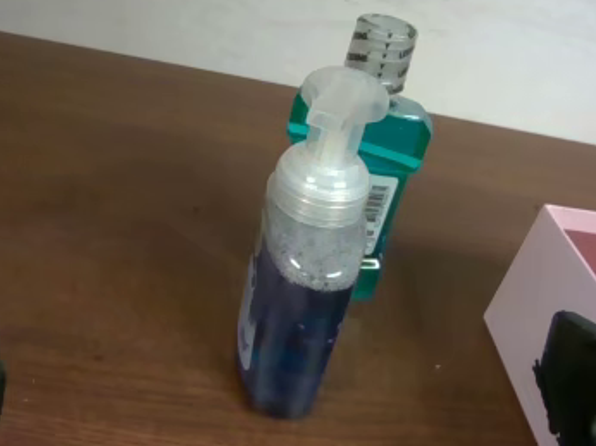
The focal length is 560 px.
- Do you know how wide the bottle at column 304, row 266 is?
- around 45 mm
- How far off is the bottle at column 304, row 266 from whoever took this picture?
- around 230 mm
